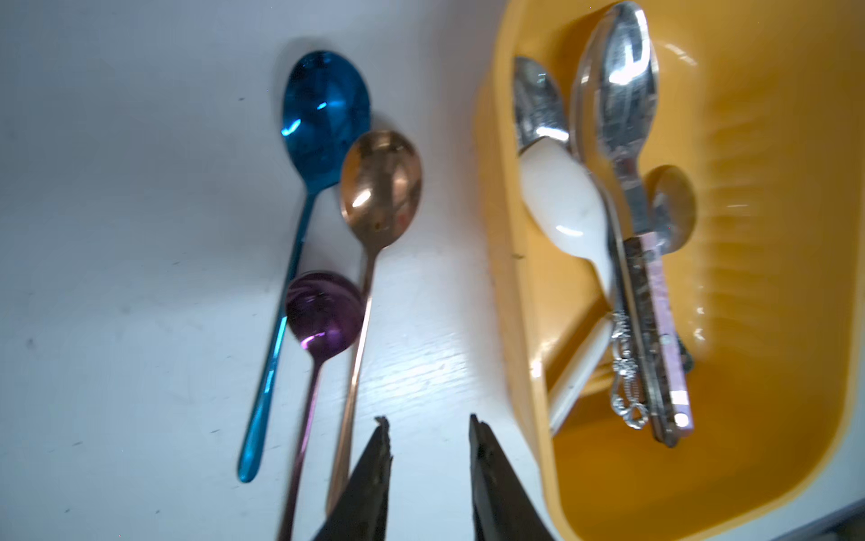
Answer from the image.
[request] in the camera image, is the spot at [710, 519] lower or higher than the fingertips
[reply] lower
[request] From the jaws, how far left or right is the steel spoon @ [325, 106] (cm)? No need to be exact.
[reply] 4 centimeters left
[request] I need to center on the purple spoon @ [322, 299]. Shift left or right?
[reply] left
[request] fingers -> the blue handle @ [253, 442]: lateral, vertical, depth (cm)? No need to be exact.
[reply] 10 centimeters left; 7 centimeters down; 5 centimeters forward
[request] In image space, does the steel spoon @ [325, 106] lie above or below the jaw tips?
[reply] above
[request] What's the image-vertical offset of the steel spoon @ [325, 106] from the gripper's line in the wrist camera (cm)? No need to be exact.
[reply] 9 centimeters up
